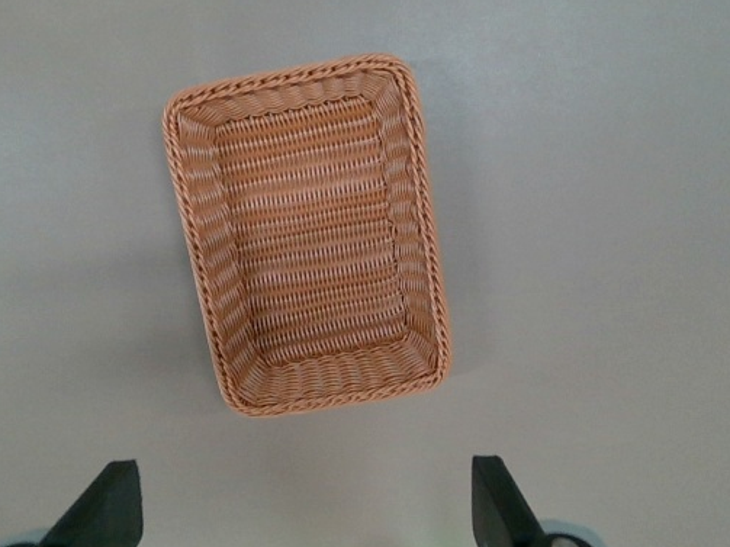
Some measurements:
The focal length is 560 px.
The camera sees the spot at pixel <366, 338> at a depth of 635 millimeters.
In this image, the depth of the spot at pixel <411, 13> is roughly 560 millimeters.
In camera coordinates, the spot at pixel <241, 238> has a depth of 605 millimeters.
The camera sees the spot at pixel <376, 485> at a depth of 676 millimeters.
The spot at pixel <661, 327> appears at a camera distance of 640 millimeters.
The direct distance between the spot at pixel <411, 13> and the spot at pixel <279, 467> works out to 526 millimeters.
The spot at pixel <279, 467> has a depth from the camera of 669 millimeters.
